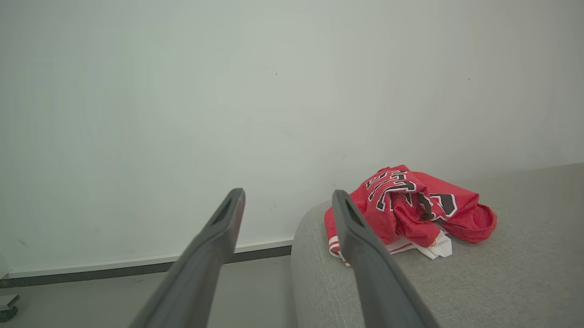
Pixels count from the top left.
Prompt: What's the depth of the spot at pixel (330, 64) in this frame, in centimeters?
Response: Looks like 56.6 centimeters.

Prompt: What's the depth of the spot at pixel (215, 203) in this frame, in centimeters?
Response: Looks like 69.0 centimeters.

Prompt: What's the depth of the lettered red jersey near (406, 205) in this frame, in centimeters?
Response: Looks like 27.5 centimeters.

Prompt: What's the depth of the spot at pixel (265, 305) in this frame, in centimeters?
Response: Looks like 63.3 centimeters.

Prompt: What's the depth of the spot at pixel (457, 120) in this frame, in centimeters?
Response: Looks like 66.4 centimeters.

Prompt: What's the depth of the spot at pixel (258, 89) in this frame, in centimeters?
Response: Looks like 57.2 centimeters.

